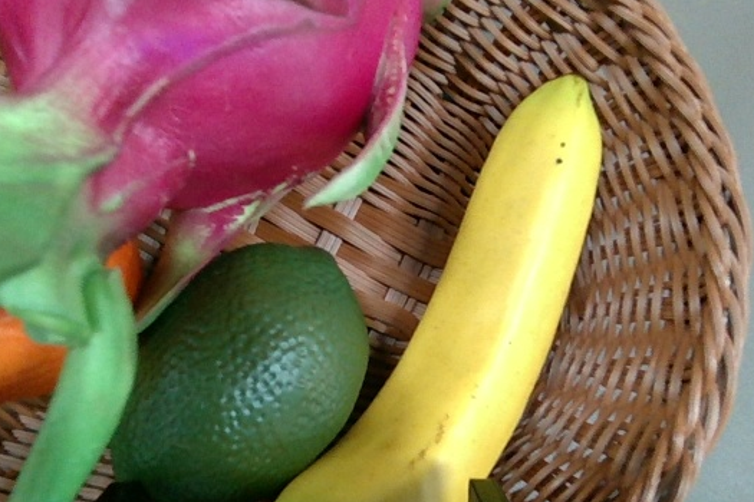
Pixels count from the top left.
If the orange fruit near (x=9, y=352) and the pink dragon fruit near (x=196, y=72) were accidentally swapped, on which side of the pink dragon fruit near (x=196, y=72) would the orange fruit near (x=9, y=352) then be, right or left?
right

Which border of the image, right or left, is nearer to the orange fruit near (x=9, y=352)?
left

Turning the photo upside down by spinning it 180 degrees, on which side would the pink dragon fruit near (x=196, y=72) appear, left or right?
right

